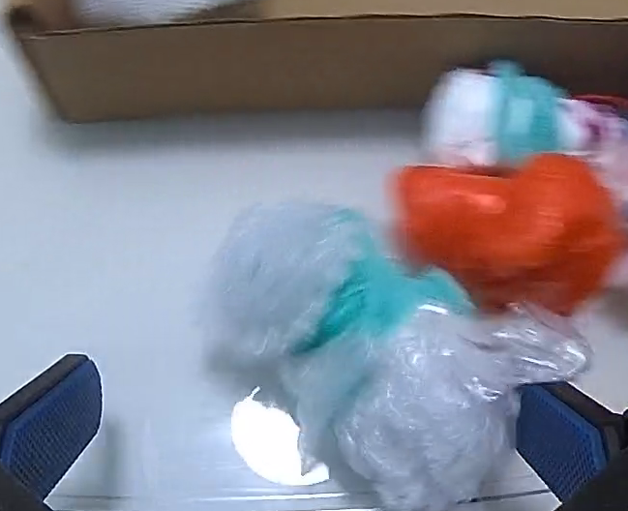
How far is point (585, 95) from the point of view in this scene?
21.8cm

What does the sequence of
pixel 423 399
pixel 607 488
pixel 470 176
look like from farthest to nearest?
pixel 470 176, pixel 423 399, pixel 607 488

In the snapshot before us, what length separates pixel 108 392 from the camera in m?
0.186

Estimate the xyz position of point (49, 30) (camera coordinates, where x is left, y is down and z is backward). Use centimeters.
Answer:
(7.4, -6.2, -18.7)

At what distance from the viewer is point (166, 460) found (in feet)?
0.590

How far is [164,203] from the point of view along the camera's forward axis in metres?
0.208

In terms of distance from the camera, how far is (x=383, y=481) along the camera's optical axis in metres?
0.159

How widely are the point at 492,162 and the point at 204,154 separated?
8.5cm

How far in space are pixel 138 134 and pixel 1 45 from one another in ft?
0.221

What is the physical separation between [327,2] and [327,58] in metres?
0.047

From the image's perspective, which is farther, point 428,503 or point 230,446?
point 230,446

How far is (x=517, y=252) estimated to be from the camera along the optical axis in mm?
162

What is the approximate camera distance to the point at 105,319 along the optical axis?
0.194m

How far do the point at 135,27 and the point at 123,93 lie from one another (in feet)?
0.099

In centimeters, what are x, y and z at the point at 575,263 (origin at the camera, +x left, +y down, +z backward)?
(-6.3, 0.2, -16.6)

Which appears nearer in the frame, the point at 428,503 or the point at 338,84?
the point at 428,503

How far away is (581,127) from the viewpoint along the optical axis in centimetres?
18.9
